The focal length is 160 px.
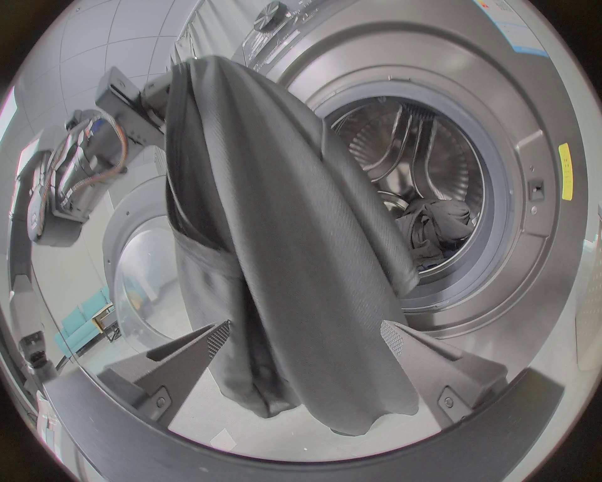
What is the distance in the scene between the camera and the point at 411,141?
311 mm

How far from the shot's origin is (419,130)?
291 mm

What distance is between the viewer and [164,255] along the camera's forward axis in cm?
26.1

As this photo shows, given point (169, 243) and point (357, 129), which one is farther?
point (357, 129)

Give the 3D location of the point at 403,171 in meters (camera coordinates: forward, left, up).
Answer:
(0.357, -0.261, 0.178)

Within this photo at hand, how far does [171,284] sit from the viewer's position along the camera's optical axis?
0.273 m

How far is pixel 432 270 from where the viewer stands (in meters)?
0.229

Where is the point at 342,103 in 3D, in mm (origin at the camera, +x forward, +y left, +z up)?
(149, -47, 158)

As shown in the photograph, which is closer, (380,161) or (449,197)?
(449,197)

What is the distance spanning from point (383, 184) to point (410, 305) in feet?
1.081

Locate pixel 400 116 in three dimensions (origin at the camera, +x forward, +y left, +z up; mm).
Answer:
(307, -250, 313)

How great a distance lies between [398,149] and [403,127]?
0.058 m

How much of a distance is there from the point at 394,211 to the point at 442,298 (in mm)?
305

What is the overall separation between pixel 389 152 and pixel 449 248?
10.92 inches

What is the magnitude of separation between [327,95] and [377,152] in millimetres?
293

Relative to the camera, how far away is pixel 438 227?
24.8 cm

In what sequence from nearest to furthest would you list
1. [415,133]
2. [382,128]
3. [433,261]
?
[433,261] < [415,133] < [382,128]

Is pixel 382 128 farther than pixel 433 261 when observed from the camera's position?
Yes

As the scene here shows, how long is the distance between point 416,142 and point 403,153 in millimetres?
44

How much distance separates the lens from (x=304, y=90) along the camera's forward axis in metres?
0.169

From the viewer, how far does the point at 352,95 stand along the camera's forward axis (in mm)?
139

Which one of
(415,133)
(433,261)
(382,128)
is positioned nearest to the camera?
(433,261)

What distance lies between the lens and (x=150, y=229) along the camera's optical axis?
0.813 feet
